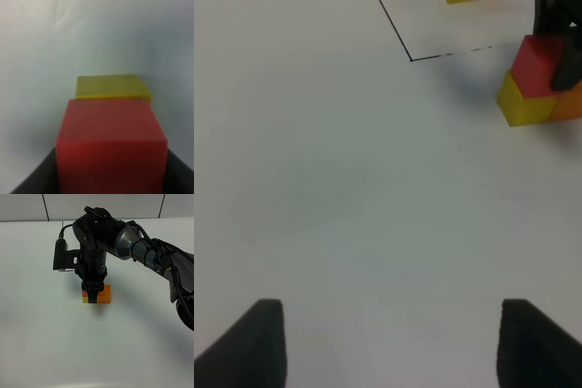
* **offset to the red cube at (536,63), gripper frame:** 0.131 metres right, 0.015 metres up, 0.335 metres forward
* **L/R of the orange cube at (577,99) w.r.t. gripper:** Right
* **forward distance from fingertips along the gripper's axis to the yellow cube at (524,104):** 0.349 metres
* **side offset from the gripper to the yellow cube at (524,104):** 0.130 metres right
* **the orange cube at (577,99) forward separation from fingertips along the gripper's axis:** 0.355 metres
